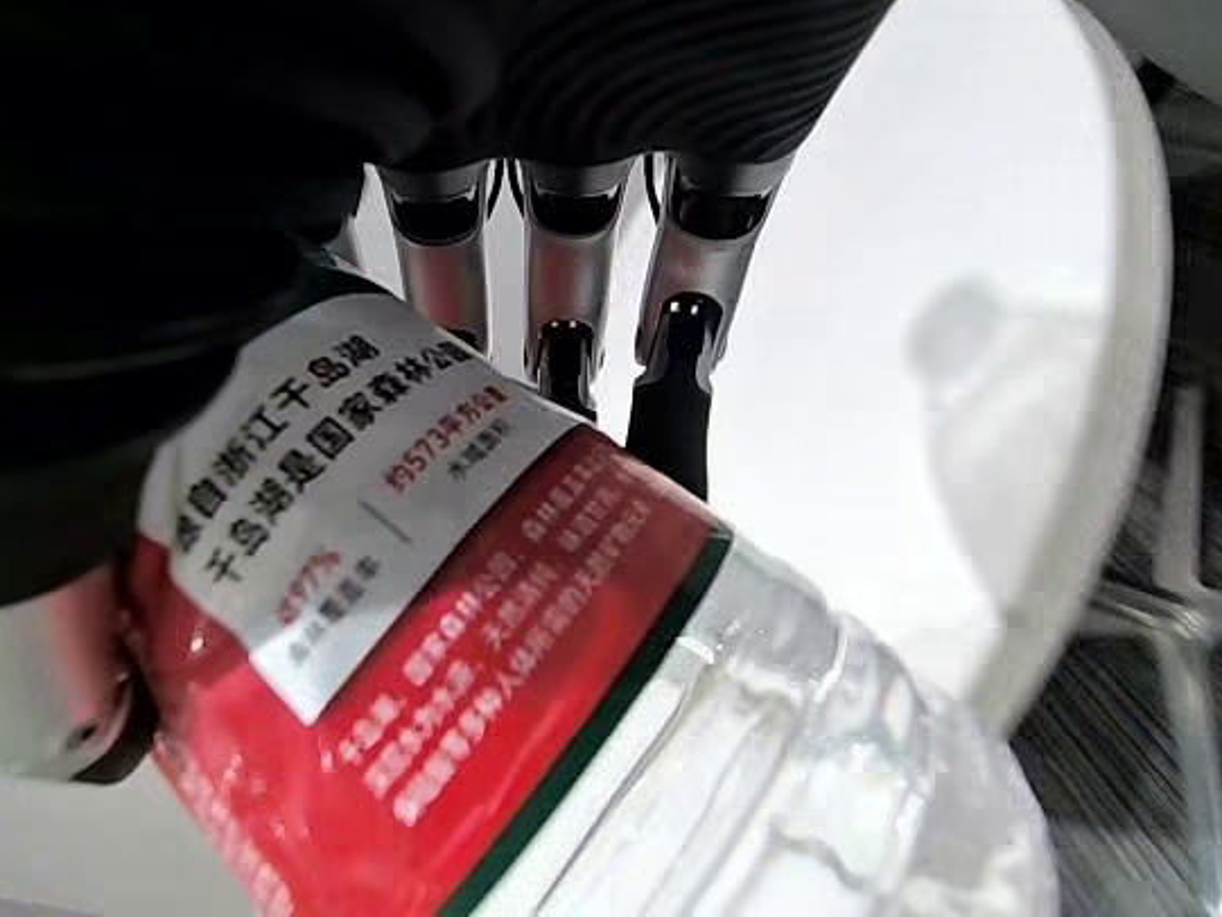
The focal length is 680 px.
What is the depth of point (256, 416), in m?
0.08
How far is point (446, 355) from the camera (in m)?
0.09
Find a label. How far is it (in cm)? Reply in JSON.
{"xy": [373, 780], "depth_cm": 6.7}
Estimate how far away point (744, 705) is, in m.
0.07
